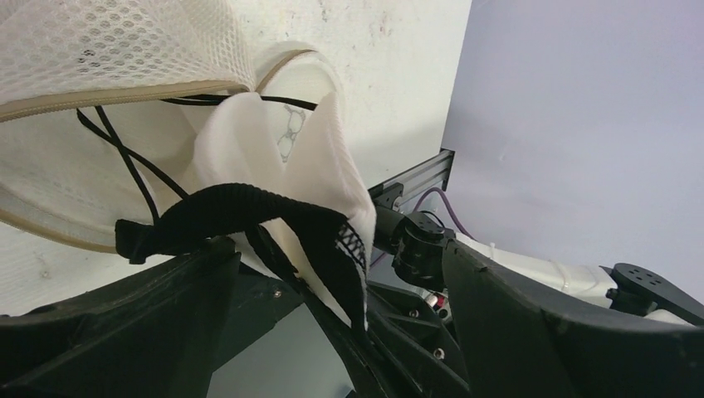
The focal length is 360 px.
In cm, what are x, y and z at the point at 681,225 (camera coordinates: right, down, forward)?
(51.8, 3.5, 55.5)

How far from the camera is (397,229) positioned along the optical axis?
48.7 centimetres

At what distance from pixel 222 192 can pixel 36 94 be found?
8.5cm

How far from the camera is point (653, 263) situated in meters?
0.598

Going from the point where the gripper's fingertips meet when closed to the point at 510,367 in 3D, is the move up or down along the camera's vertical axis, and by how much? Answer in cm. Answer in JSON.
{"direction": "down", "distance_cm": 2.2}

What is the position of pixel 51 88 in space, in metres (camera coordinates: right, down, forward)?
(-0.111, -0.043, 0.131)

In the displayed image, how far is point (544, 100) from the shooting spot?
0.614 meters

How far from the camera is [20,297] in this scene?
22.6 cm

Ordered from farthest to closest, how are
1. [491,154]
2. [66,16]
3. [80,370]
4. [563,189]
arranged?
[491,154], [563,189], [66,16], [80,370]

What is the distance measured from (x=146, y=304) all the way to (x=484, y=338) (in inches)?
3.46

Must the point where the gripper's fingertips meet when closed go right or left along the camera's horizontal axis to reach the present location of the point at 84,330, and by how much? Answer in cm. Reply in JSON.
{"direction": "left", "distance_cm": 4.3}

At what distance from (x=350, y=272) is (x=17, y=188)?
0.693ft

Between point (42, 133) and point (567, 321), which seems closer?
point (567, 321)

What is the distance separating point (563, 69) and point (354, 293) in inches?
24.77

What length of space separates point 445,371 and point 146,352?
0.130m

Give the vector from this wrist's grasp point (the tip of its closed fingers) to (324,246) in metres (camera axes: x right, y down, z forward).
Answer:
(-0.003, -0.003, -0.038)

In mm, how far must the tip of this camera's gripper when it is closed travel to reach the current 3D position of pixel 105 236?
185

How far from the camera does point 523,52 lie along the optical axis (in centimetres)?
61.0

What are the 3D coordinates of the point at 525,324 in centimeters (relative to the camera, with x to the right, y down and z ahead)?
(3.7, 2.6, 7.6)

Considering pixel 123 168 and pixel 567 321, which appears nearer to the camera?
pixel 567 321

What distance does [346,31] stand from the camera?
37.6 centimetres

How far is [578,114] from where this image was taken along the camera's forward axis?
590 millimetres

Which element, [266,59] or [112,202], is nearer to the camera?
[112,202]

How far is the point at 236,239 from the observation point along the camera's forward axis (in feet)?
0.451

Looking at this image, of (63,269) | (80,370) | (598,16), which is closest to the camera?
(80,370)

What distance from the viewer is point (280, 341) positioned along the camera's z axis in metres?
0.470

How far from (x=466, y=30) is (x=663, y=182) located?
15.99 inches
